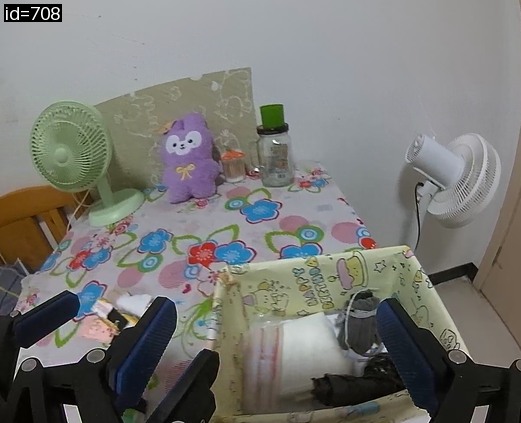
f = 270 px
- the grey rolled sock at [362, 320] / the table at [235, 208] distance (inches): 15
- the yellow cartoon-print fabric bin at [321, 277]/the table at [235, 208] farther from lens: table
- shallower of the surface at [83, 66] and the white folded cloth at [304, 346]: white folded cloth at [304, 346]
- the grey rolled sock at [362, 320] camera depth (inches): 9
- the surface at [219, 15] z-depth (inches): 21
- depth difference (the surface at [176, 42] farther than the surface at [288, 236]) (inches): 4
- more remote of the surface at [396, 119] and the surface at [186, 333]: surface at [396, 119]
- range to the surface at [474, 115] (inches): 26
